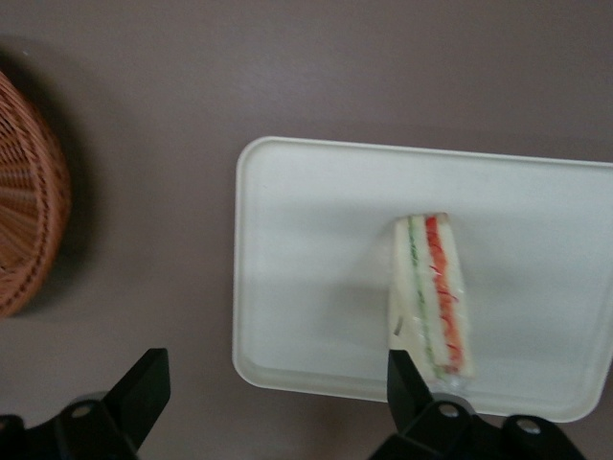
Looking down the gripper's axis, the fingertips are behind the tray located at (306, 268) by 21.4 centimetres.
Measured from the fingertips, the sandwich is 18.0 centimetres away.
The sideways correction needed to align the end effector with the tray is 1.1 centimetres right.
